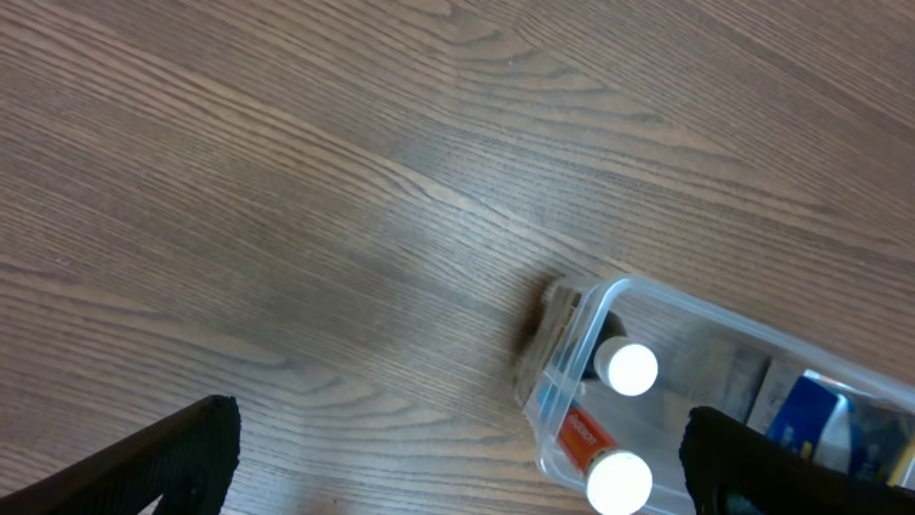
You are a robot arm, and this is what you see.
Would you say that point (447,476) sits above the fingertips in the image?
no
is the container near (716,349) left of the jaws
no
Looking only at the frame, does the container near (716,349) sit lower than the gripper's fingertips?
no
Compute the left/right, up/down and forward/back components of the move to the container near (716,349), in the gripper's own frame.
22.0 centimetres right / 17.1 centimetres down / 25.0 centimetres forward
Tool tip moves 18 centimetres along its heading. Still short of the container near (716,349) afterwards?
yes
